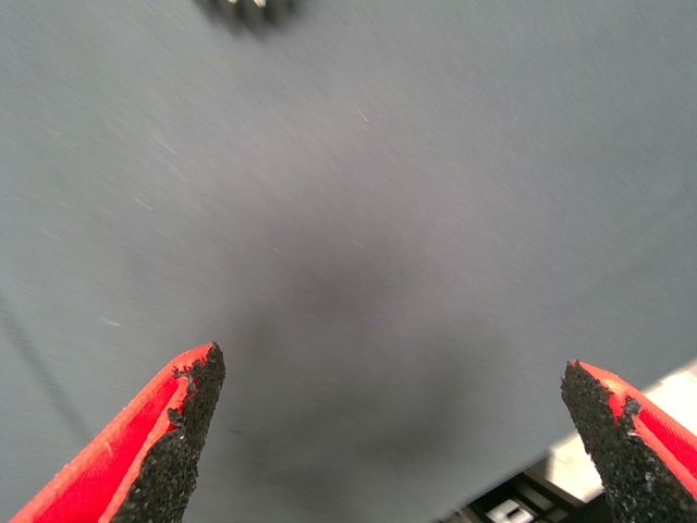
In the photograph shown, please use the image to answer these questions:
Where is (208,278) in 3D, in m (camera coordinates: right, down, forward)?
(-0.052, 0.004, 0.148)

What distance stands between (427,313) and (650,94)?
13.9cm

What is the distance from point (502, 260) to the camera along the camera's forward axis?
176mm

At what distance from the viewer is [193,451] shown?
0.269ft

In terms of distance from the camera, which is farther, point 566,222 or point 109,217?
point 566,222

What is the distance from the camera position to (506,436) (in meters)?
0.185

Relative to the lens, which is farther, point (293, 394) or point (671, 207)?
point (671, 207)

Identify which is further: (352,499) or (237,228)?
(352,499)

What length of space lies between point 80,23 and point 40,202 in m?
0.057

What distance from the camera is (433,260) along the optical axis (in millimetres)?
168

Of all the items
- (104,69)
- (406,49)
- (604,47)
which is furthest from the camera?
(604,47)

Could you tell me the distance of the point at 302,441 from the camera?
0.163 metres

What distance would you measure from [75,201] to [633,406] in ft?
0.529

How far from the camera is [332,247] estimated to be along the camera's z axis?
158 mm

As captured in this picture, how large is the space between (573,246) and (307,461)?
0.468 feet

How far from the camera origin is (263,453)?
0.160 meters

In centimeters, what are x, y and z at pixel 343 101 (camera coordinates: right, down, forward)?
(-0.4, -5.9, 15.3)

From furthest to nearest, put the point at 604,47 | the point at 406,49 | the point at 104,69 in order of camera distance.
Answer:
the point at 604,47
the point at 406,49
the point at 104,69

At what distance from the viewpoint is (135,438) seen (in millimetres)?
69

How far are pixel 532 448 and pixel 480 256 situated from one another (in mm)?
92

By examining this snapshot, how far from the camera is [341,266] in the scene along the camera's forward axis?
15.9cm

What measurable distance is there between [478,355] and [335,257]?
2.92 inches

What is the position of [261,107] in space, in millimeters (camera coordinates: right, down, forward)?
(-33, -55, 147)
